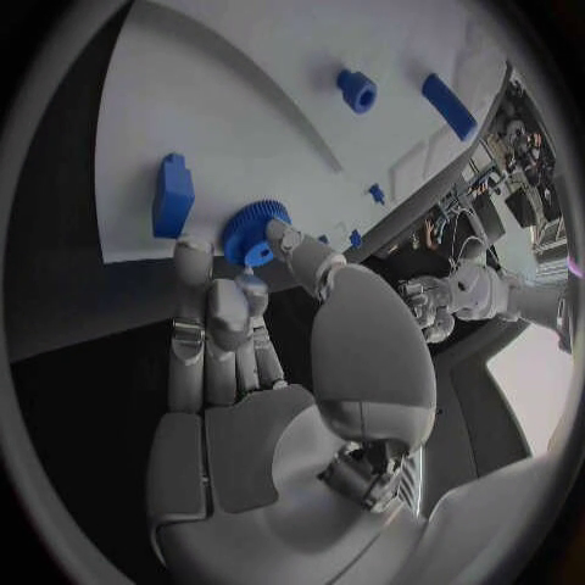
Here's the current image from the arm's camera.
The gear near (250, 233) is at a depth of 11.2 cm.
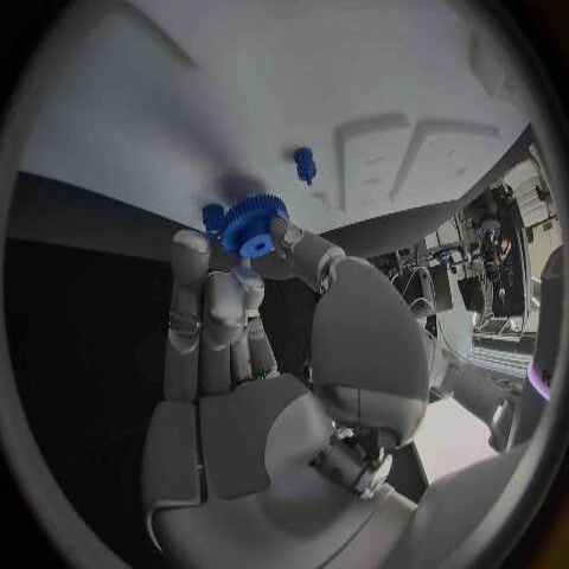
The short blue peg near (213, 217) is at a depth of 13.4 cm.
